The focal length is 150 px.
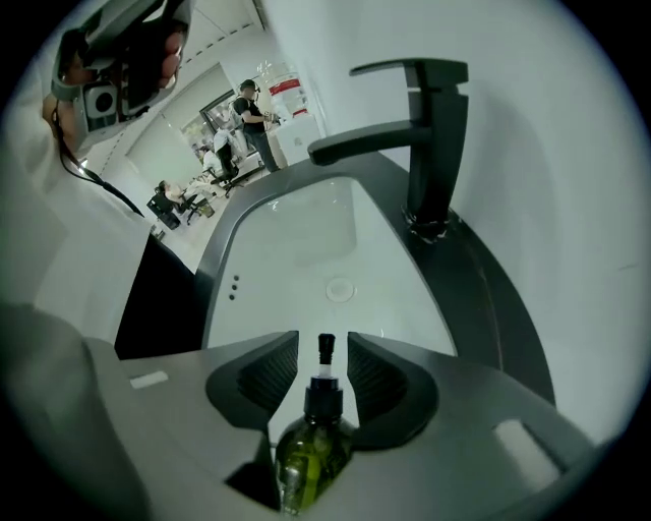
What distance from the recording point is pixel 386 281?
0.198 m

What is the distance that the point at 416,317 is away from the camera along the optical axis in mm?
158

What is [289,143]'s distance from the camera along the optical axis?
1.132 meters
